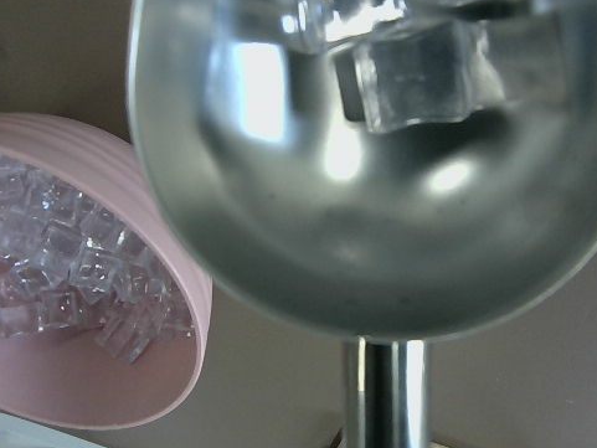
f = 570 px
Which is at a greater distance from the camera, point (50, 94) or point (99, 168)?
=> point (50, 94)
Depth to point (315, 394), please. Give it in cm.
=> 45.2 cm
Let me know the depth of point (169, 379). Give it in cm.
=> 34.2 cm
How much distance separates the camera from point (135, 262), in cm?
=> 32.0 cm
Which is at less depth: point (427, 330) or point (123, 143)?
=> point (427, 330)
